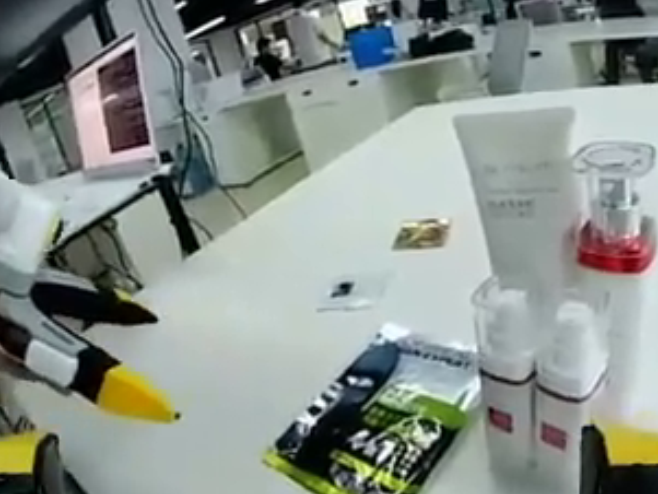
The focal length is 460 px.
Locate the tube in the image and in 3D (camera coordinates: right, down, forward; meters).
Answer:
[517,200], at (0.091, -0.022, 0.210)

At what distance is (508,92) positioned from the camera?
6.283 feet

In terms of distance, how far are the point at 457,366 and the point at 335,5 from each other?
571.1 centimetres

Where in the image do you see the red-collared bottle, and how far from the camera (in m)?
[613, 241], 0.178 m

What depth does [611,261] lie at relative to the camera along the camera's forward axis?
0.580 feet

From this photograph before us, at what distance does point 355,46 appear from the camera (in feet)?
9.19

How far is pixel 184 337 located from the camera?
48.7cm

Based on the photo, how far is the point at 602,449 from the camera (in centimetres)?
8.6

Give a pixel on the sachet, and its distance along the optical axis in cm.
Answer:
[379,425], 29.6 cm

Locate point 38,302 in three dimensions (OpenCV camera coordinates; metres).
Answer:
(-0.217, 0.043, 0.295)

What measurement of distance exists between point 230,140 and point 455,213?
344.5 cm

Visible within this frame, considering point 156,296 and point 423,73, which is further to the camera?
point 423,73

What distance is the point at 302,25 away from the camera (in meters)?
4.18

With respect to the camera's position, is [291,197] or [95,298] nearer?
[95,298]

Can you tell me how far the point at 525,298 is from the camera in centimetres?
18.8

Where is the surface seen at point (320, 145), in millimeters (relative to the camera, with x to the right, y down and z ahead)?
(-59, -696, 3113)

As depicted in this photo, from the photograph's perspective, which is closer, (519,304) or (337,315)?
(519,304)

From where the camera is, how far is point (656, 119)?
2.110 ft

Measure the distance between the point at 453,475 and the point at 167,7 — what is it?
16.663 feet

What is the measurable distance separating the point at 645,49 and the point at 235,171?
3.38 meters
